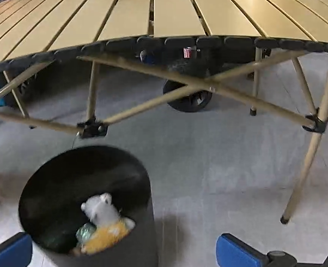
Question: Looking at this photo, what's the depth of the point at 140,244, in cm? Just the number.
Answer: 40.7

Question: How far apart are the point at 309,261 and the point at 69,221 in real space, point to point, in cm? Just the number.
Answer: 57.3

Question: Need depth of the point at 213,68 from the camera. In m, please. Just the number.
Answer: 1.113

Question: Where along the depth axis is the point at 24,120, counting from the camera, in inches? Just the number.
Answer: 17.8

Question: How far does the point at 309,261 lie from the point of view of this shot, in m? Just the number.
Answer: 0.562

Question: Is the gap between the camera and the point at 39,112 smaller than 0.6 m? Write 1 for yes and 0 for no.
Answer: 0

